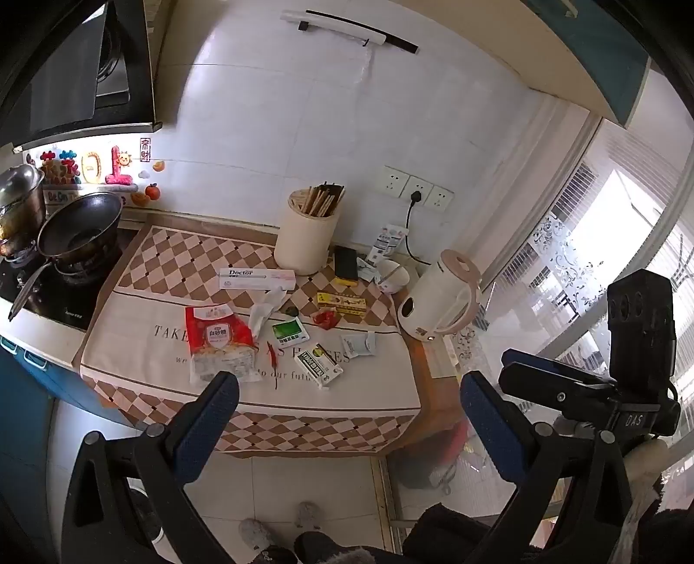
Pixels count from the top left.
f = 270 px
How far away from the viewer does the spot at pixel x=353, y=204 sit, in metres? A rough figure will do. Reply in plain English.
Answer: It's roughly 0.79 m from the lens.
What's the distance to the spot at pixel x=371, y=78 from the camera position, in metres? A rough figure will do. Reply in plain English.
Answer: Roughly 0.50 m from the viewpoint.
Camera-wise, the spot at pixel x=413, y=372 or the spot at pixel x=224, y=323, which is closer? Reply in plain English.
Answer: The spot at pixel x=224, y=323 is closest.
